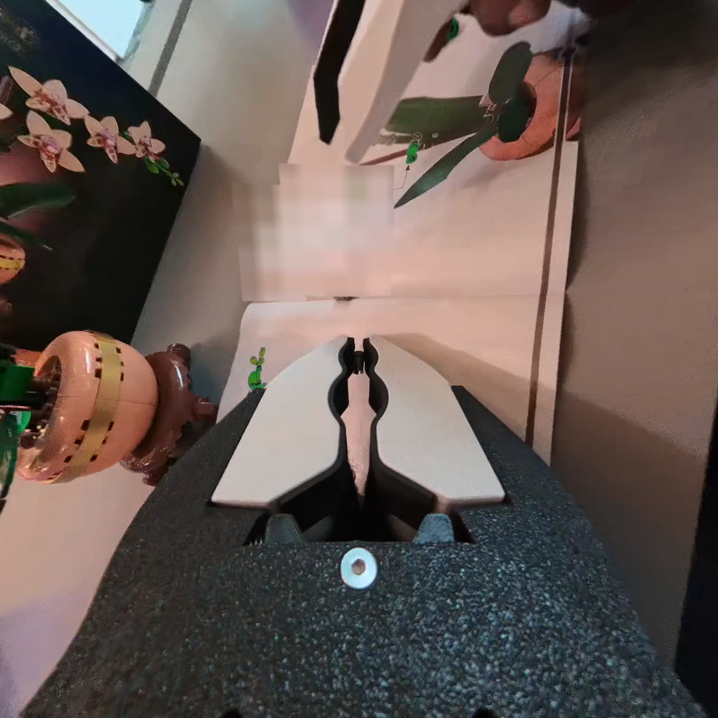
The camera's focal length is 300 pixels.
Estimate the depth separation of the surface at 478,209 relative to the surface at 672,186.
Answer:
Seen from the camera, the surface at 478,209 lies further off than the surface at 672,186 by about 3.4 centimetres.
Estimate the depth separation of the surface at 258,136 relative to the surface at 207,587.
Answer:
Seen from the camera, the surface at 258,136 lies further off than the surface at 207,587 by about 20.4 centimetres.
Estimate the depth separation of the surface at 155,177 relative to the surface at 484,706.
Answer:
Seen from the camera, the surface at 155,177 lies further off than the surface at 484,706 by about 23.8 centimetres.
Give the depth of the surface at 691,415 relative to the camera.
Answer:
The estimated depth of the surface at 691,415 from the camera is 8.8 centimetres.
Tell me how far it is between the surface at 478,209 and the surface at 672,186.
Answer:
The actual distance between the surface at 478,209 and the surface at 672,186 is close to 6.3 centimetres.
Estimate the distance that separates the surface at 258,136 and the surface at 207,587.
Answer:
The estimated distance from the surface at 207,587 to the surface at 258,136 is 30.8 centimetres.
